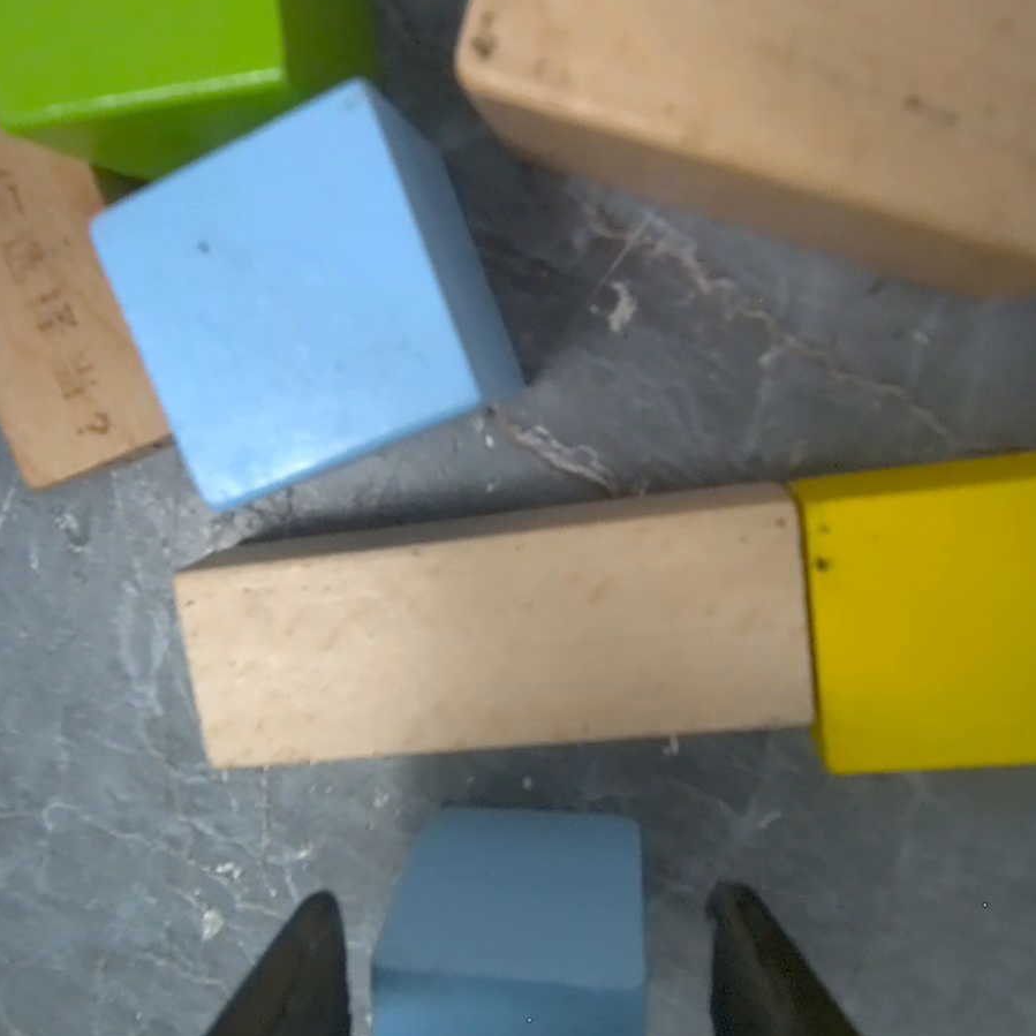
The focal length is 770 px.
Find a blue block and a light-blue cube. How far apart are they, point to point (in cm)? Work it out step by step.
Blue block: pixel (292, 265), depth: about 7.1 cm
Light-blue cube: pixel (507, 957), depth: about 8.4 cm
Gap across the image: about 6.9 cm
Depth gap = 8.4 - 7.1 = 1.3 cm
Total distance = sqrt(gap across the image^2 + depth gap^2) = sqrt(6.9^2 + 1.3^2) = 7.0 cm
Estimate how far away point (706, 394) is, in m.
0.097
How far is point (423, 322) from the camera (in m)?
0.070
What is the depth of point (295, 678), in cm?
9.5
